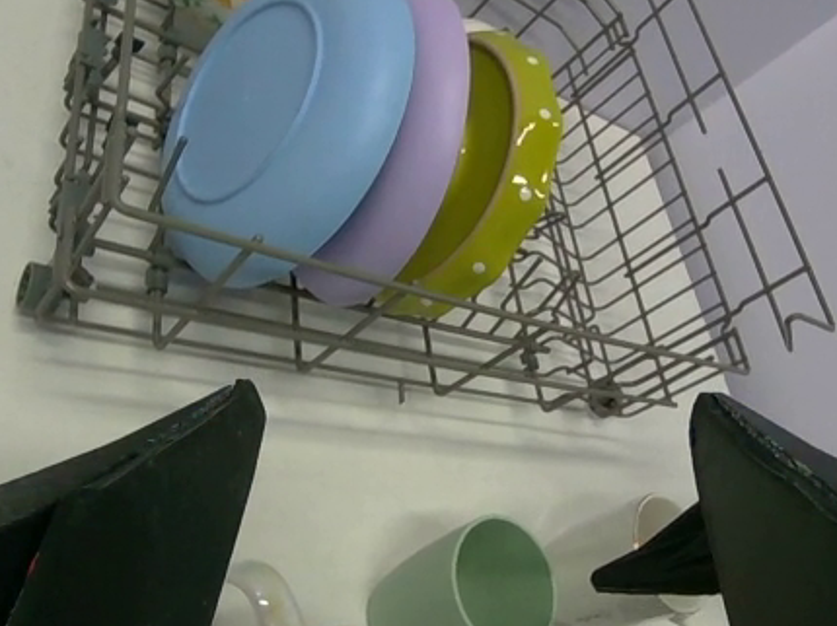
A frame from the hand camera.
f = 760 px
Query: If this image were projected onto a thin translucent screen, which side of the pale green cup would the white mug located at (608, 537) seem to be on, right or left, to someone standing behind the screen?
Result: left
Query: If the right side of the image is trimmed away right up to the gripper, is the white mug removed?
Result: yes
